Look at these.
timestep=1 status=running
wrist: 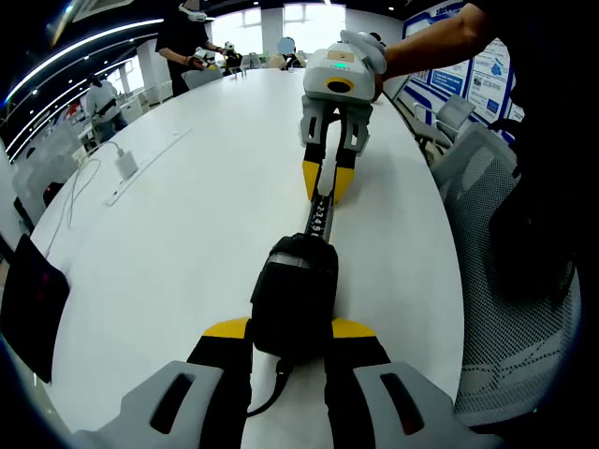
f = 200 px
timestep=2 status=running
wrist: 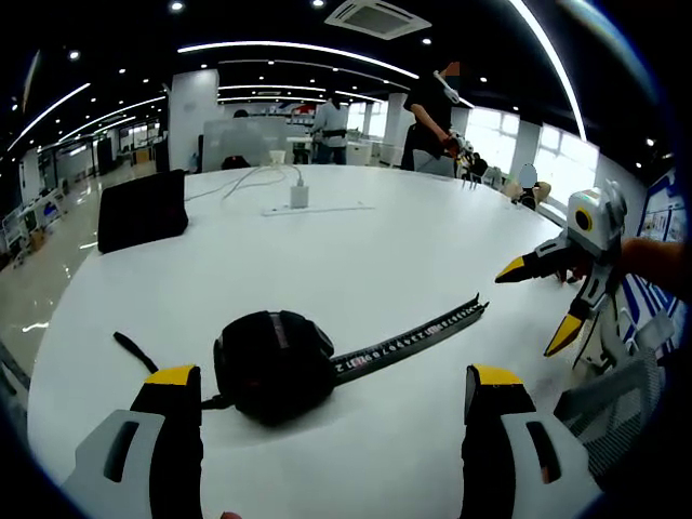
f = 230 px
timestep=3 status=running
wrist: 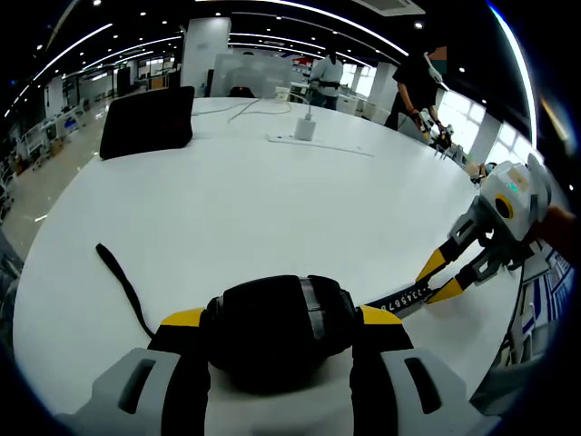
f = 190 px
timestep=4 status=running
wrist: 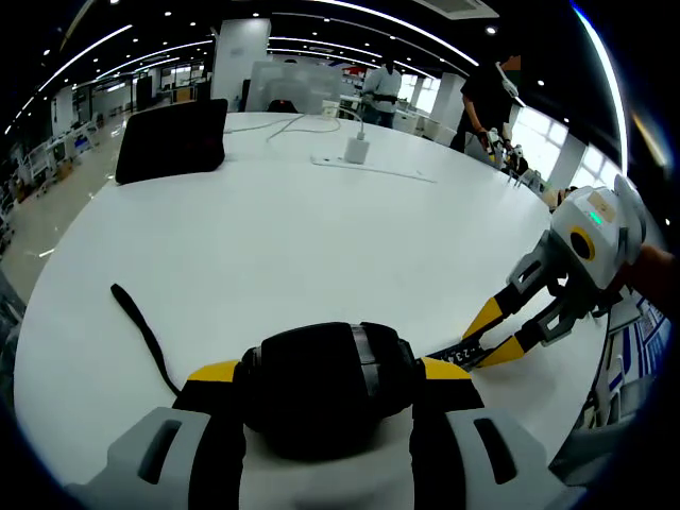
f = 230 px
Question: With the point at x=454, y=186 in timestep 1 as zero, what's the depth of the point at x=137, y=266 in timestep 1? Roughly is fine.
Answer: Around -3 inches.

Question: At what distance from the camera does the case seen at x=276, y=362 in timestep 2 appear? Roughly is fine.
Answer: Around 5 inches.

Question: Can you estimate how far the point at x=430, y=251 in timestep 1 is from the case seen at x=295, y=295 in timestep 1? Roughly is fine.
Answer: Around 8 inches.

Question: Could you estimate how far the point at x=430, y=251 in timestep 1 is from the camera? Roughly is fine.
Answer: Around 8 inches.

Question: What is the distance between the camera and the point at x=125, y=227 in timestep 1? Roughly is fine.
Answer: Around 9 inches.

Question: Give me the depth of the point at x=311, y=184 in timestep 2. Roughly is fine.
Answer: Around 30 inches.

